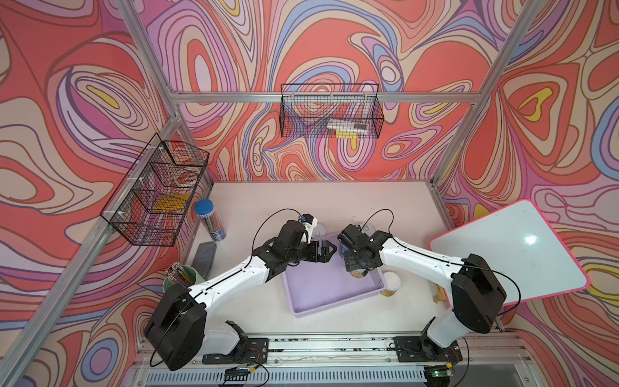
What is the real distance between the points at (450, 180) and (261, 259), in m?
1.005
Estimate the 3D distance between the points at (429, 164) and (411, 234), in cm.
40.3
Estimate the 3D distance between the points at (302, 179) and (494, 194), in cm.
82.8
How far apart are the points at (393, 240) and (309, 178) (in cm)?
73.6
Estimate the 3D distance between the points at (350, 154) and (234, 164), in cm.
57.8
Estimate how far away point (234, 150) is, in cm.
112.3
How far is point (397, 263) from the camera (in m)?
0.571
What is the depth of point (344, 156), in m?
1.158
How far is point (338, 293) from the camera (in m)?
0.869
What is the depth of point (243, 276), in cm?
52.8
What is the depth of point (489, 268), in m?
0.472
